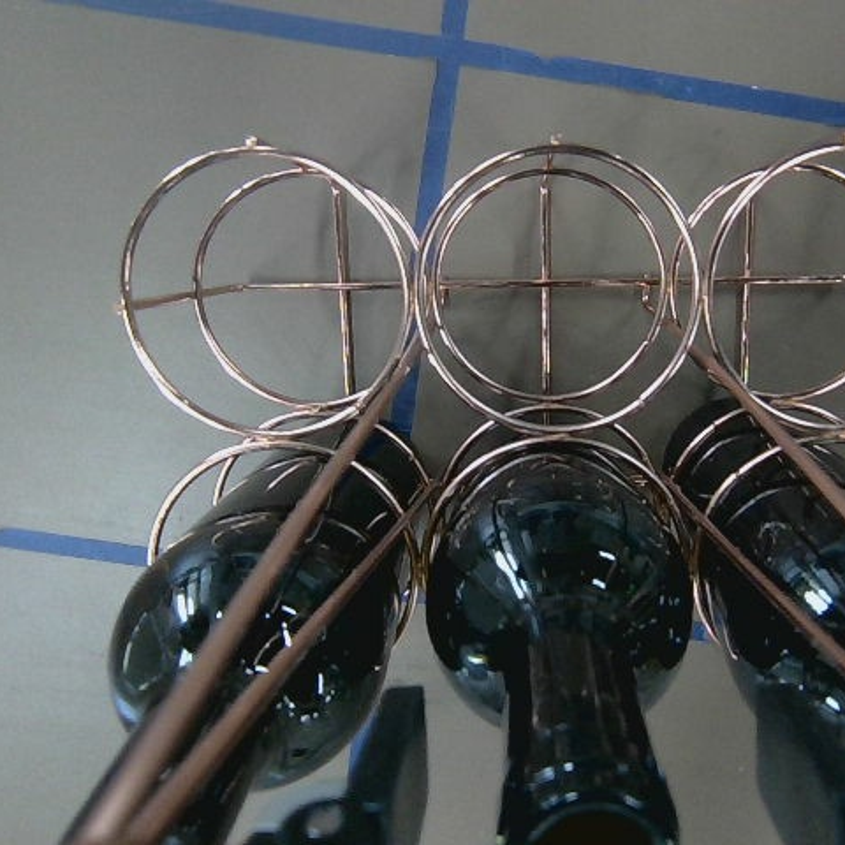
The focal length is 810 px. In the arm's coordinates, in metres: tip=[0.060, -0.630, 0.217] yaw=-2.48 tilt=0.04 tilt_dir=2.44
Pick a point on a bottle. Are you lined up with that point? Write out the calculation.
Bottle: at (557, 590)
Going straight down, the gripper lands at: (590, 723)
Offset right in the image ≈ -0.005 m
Offset up in the image ≈ 0.018 m
Image right, in the arm's axes = (cos(yaw), sin(yaw)) = (cos(-2.48), sin(-2.48)) = (-0.789, -0.614)
Image up, in the arm's axes = (-sin(yaw), cos(yaw)) = (0.614, -0.789)
Move = offset right × image right + offset up × image up = -0.005 × (-0.789, -0.614) + 0.018 × (0.614, -0.789) = (0.015, -0.011) m
New position = tip + move = (0.060, -0.630) + (0.015, -0.011) = (0.075, -0.641) m
Distance to move = √(0.015² + (-0.011)²) = 0.019 m
Lined up (within 0.02 m)? 0.019 < 0.02, so yes
